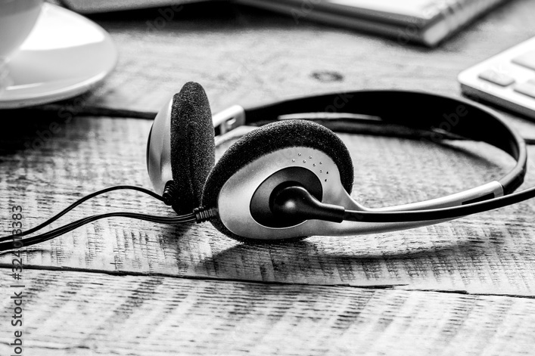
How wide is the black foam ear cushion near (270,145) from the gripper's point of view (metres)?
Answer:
0.056
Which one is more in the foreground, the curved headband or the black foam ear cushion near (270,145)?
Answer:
black foam ear cushion
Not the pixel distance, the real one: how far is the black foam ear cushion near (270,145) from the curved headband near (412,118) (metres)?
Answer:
0.152
